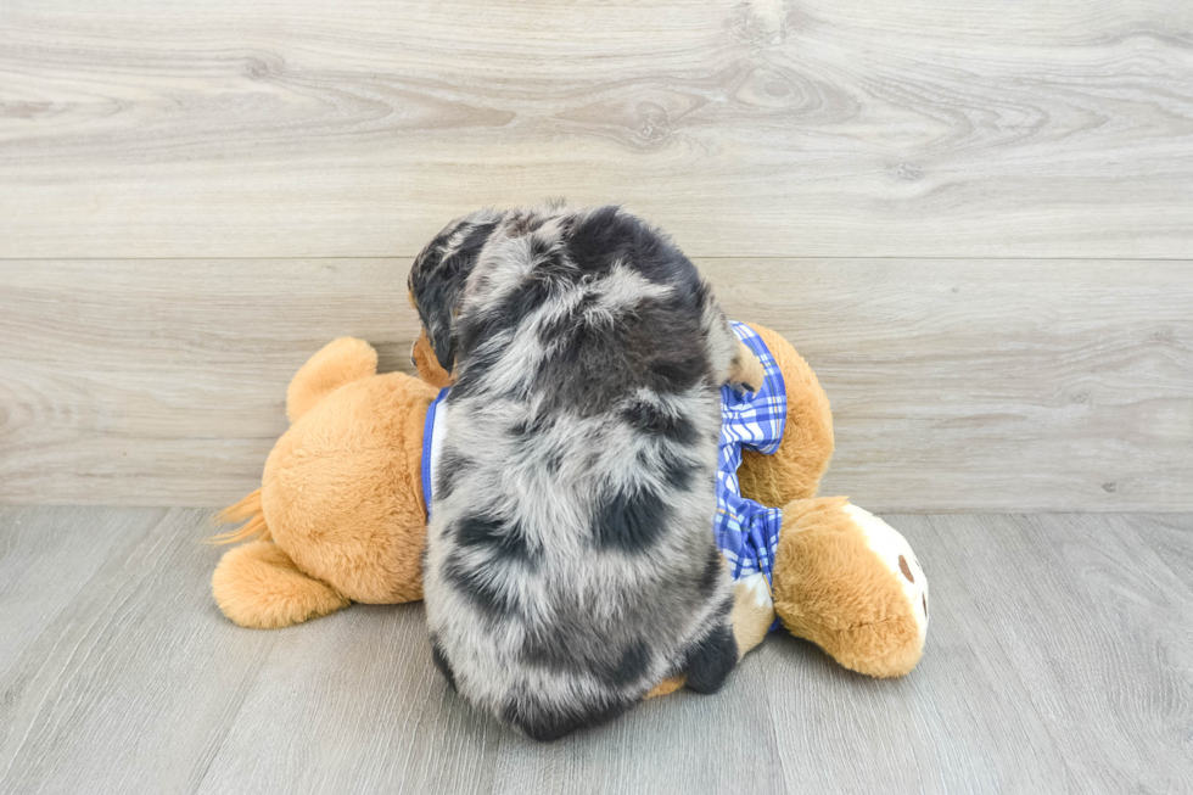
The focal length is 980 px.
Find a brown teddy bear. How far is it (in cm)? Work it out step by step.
Pixel: (382, 514)
Opposite edges: (227, 509), (913, 558)
Apparent size = sqrt((913 - 227)**2 + (558 - 509)**2) = 688 px
Actual size ~ 41.0 cm
Depth = focal length * actual size / apparent size = 980 * 41.0 / 688 = 58.4 cm
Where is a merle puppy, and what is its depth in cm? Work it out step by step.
Pixel: (573, 464)
Opposite edges: (566, 208), (584, 723)
Apparent size = sqrt((584 - 566)**2 + (723 - 208)**2) = 515 px
Actual size ~ 25.0 cm
Depth = focal length * actual size / apparent size = 980 * 25.0 / 515 = 47.6 cm
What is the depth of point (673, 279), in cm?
49.5
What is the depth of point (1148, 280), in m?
0.643
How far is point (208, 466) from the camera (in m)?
0.712
